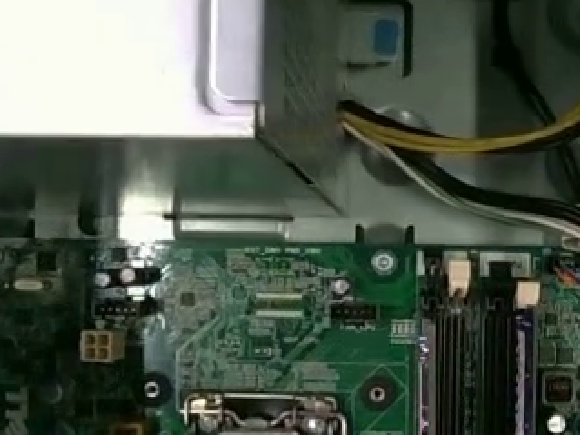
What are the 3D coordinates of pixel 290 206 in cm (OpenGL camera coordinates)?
(0.0, 0.3, -21.5)

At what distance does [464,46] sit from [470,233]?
0.211 feet

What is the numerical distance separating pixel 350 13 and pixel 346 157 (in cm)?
5.0

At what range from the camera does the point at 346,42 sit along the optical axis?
0.798 ft

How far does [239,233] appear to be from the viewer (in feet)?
0.810

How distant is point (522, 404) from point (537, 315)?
0.030m

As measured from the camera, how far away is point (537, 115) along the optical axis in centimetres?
24.0

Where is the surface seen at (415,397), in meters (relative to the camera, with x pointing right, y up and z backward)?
(0.041, -0.059, -0.229)

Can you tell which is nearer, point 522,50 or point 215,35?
point 215,35

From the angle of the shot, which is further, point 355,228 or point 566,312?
point 355,228

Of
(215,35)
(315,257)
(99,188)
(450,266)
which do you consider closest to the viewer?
(215,35)

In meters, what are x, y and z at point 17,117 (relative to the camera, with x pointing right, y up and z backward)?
(-0.036, 0.013, -0.104)

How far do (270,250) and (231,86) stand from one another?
0.475 ft

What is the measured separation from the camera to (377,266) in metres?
0.234

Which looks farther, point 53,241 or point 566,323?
point 53,241

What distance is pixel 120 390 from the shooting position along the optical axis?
0.803 ft

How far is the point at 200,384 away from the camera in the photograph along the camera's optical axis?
0.790ft

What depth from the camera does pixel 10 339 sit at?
25.2 cm

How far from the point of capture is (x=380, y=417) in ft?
0.757

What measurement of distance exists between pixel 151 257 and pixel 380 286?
77 millimetres

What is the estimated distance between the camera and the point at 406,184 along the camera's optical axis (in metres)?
0.245

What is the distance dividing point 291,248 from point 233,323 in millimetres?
31

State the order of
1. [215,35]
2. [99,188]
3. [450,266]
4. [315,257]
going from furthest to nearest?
[315,257] → [450,266] → [99,188] → [215,35]
